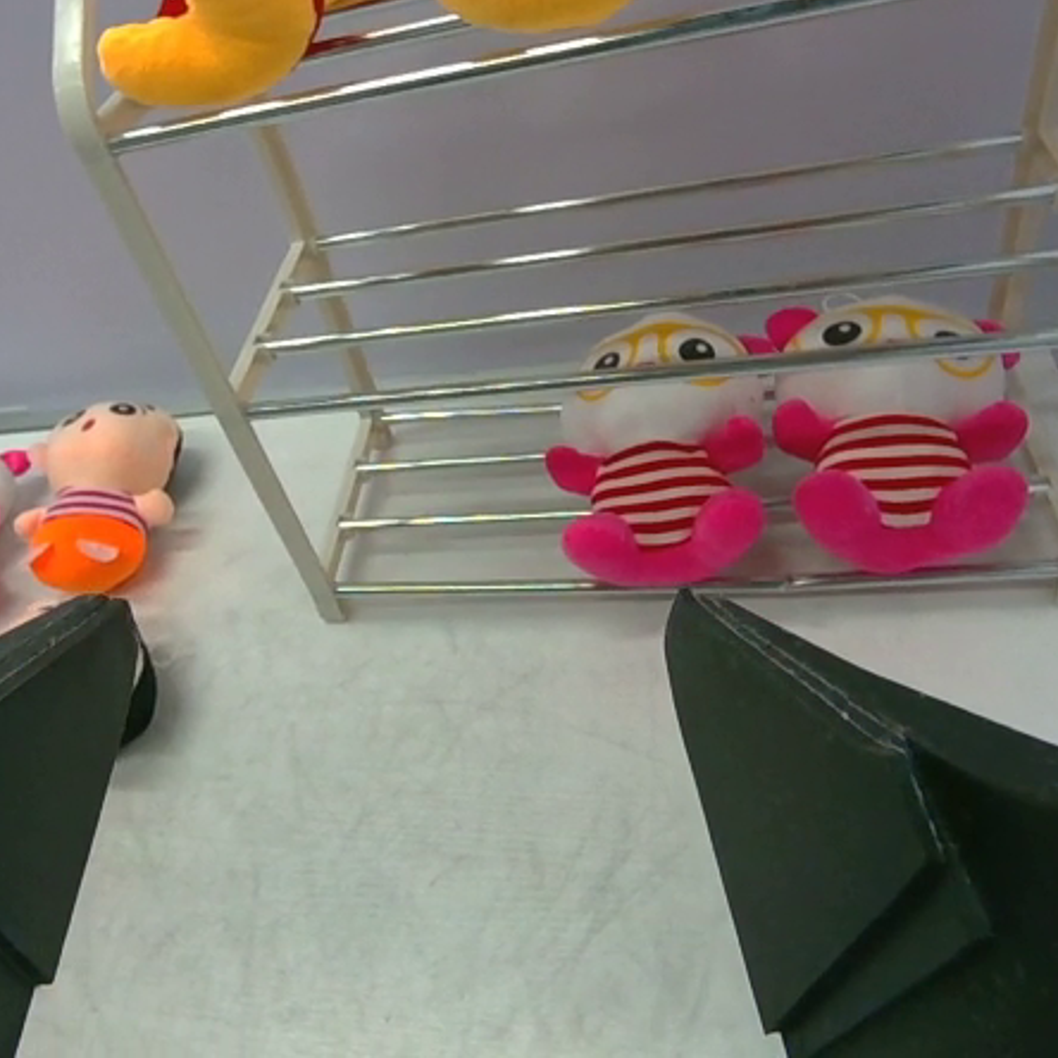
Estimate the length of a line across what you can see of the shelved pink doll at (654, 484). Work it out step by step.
Real span ~ 16.9 cm
Edge pixels: (652, 585), (659, 316)
Span in pixels = sqrt((659 - 652)**2 + (585 - 316)**2) = 269 px
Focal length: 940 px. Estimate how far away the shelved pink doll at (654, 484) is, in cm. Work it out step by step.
Depth = focal length * real span / span in pixels = 940 * 16.9 / 269 = 59.1 cm
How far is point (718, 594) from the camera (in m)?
0.568
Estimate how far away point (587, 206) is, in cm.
59.0
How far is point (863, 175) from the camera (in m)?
0.599
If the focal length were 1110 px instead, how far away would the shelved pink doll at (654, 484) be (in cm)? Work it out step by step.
Depth = focal length * real span / span in pixels = 1110 * 16.9 / 269 = 69.7 cm
